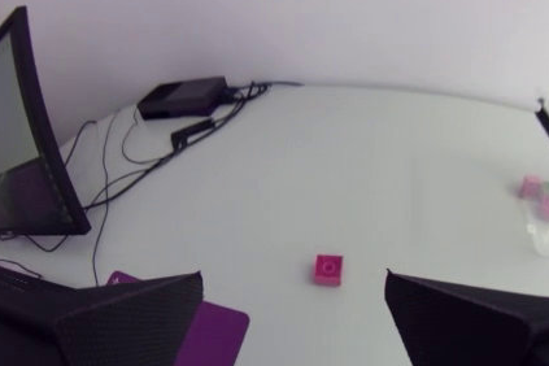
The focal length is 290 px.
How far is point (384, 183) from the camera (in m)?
0.437
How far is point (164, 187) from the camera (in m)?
0.517
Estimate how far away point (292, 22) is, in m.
0.581
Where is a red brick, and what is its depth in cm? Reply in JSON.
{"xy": [330, 270], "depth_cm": 33.7}
